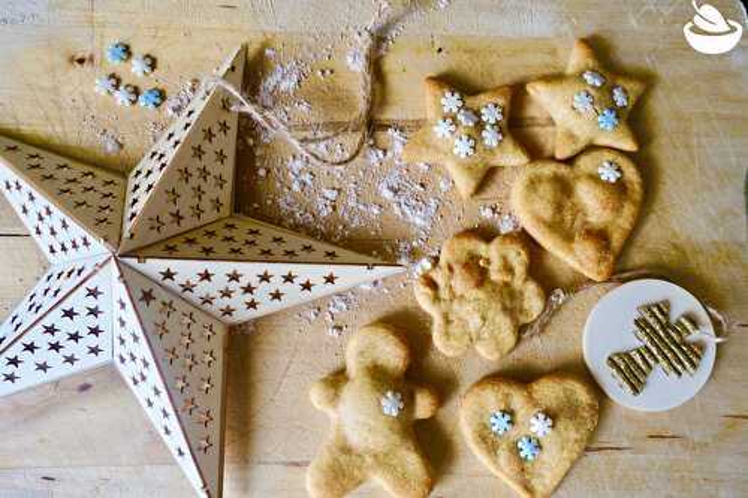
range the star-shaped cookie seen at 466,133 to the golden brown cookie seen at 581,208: 0.07 metres
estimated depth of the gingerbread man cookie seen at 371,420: 0.49 metres
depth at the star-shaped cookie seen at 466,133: 0.50 metres
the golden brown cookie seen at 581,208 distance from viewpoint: 0.51 metres
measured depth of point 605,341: 0.51 metres
